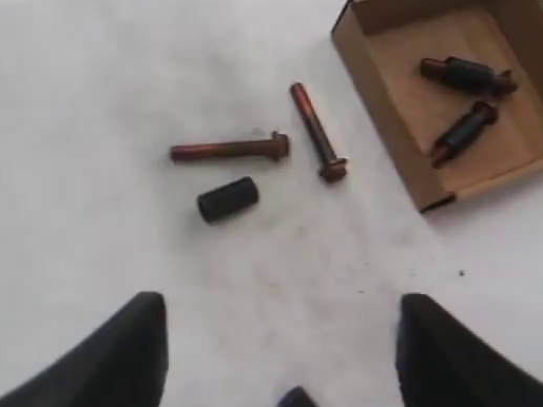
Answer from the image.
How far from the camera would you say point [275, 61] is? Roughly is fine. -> Approx. 36 centimetres
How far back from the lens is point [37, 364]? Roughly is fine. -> Approx. 27 centimetres
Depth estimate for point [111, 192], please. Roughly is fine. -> Approx. 31 centimetres
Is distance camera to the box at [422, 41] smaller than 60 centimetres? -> Yes
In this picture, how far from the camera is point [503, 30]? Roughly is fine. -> Approx. 39 centimetres
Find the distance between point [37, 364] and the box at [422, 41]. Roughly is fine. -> Approx. 32 centimetres
